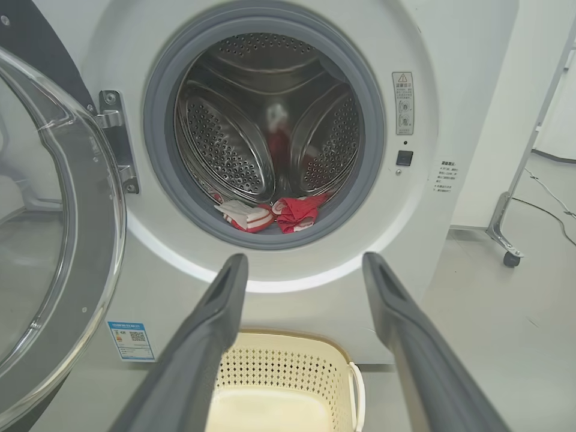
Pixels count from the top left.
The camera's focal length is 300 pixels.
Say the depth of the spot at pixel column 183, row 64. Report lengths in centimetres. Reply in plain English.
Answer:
Measured from the camera, the spot at pixel column 183, row 64 is 32.7 cm away.
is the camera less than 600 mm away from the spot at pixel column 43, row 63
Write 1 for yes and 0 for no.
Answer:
1
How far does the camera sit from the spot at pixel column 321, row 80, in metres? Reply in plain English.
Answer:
The spot at pixel column 321, row 80 appears at a camera distance of 0.588 m.
